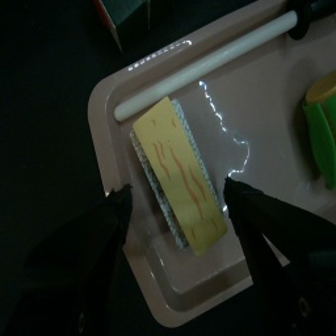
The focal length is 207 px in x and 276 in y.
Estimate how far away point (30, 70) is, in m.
0.142
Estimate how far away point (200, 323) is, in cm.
16.3
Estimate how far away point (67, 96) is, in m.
0.145
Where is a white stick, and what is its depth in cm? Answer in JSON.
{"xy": [210, 62], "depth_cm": 14.2}
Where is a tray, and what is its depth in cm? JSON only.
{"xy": [112, 99], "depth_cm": 14.0}
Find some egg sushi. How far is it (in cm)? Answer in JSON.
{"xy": [181, 179], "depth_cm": 12.4}
